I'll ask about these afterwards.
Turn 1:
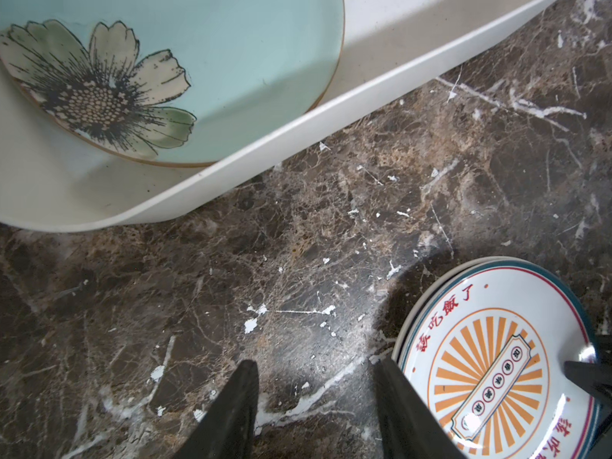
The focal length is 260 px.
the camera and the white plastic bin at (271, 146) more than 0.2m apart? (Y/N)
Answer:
N
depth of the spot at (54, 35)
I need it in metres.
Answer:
Around 0.148m.
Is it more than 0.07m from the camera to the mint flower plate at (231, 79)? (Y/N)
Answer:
Y
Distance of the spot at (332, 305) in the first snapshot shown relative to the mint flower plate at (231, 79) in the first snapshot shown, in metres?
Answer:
Around 0.158m.
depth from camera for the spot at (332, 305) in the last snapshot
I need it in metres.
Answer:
It's about 0.189m away.
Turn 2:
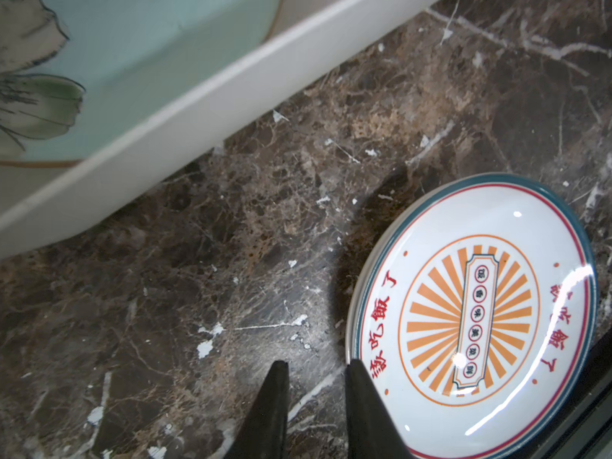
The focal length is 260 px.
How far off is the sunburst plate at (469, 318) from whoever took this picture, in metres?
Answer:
Around 0.171m.
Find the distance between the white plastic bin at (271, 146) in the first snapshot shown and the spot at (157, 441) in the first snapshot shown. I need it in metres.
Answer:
Somewhere around 0.190m.
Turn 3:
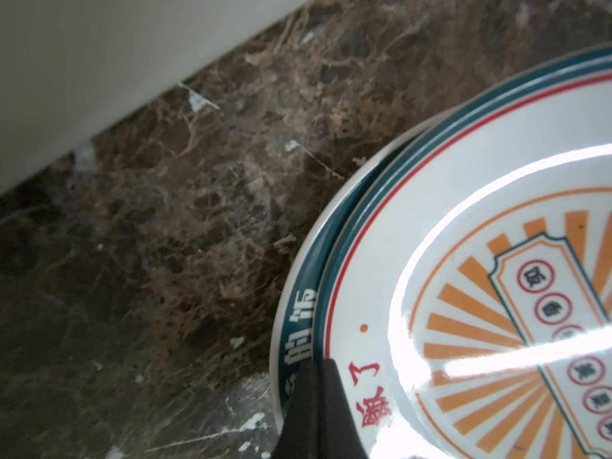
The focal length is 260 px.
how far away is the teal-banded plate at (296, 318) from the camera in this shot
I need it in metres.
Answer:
Its depth is about 0.088m.
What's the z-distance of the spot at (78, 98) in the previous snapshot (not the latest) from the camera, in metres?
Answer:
Close to 0.114m.
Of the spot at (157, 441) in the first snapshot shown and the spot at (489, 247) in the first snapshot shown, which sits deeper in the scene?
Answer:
I'd go with the spot at (489, 247) in the first snapshot shown.
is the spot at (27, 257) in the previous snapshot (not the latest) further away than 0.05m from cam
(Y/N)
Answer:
Y
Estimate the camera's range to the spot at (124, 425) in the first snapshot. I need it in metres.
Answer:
Looks like 0.169m.
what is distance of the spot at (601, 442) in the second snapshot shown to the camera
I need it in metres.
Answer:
It's roughly 0.222m from the lens.
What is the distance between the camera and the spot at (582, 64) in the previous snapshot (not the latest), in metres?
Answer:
Maybe 0.177m.
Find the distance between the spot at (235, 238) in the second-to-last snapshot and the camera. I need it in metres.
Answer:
Somewhere near 0.147m.
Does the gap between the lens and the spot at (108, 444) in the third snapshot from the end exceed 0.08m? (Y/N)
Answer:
Y
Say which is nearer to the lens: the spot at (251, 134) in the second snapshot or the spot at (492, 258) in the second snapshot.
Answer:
The spot at (251, 134) in the second snapshot is in front.
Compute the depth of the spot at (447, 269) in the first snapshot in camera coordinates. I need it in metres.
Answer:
I'd estimate 0.204m.
